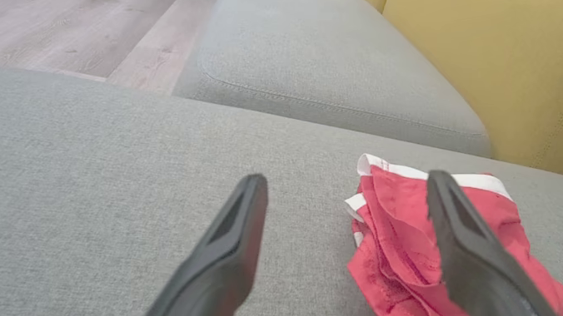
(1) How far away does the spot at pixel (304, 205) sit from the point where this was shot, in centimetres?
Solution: ~32.4 centimetres
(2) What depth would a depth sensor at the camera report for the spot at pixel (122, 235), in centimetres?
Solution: ~27.0 centimetres
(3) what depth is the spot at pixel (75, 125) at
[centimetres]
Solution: ~37.0 centimetres
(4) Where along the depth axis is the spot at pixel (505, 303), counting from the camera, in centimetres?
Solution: ~6.5 centimetres
